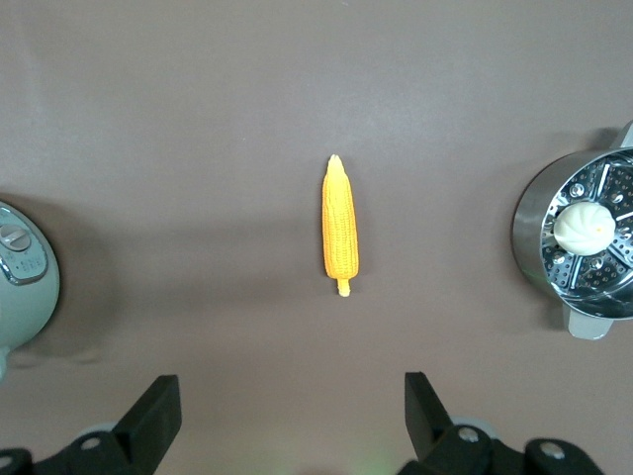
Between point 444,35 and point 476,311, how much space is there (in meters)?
0.417

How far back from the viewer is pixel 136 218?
58.4 cm

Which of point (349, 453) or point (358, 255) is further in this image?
point (349, 453)

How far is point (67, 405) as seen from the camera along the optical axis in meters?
0.645

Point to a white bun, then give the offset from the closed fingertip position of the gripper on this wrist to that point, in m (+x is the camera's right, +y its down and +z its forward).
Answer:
[582,225], offset (0.392, -0.080, 0.385)

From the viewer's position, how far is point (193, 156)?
0.566 meters

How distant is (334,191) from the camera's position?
54.3 centimetres

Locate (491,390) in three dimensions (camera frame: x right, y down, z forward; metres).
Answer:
(0.290, 0.254, 0.638)

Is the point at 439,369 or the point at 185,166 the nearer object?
the point at 185,166

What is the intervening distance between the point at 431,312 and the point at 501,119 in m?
0.310

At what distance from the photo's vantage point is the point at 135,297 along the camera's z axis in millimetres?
608

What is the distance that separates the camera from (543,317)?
0.614m

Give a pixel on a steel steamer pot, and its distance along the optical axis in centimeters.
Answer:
(540,237), 51.3 centimeters

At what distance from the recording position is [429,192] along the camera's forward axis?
0.576m

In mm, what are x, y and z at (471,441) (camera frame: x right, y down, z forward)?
(40, 54, 100)

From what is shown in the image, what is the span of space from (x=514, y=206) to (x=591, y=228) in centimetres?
10.6

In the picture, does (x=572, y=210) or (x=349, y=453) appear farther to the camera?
(x=349, y=453)

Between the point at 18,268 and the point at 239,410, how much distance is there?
1.284 ft

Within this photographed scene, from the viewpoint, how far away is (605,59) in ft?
1.767
